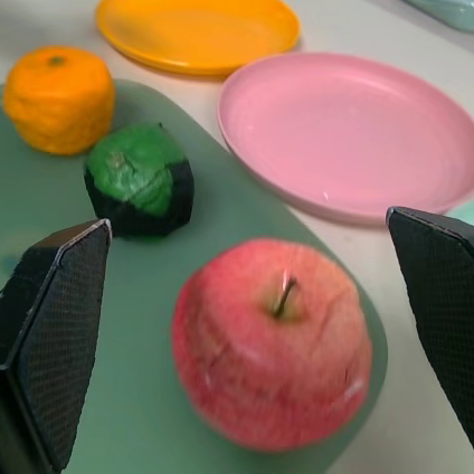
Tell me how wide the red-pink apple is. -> Around 6.8 cm across.
